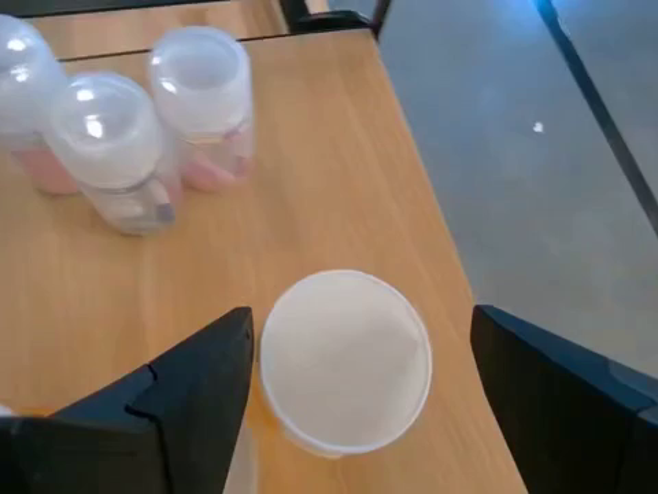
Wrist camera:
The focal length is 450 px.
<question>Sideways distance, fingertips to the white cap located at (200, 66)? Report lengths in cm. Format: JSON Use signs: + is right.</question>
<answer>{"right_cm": -5.1}</answer>
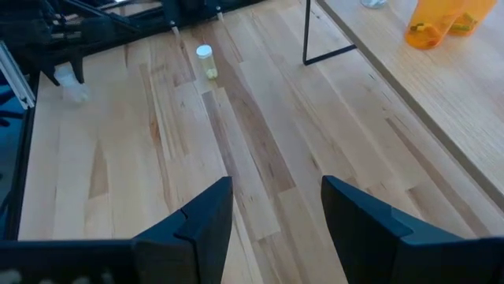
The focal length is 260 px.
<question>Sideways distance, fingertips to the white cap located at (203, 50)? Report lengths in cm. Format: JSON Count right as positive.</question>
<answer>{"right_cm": -10.5}</answer>
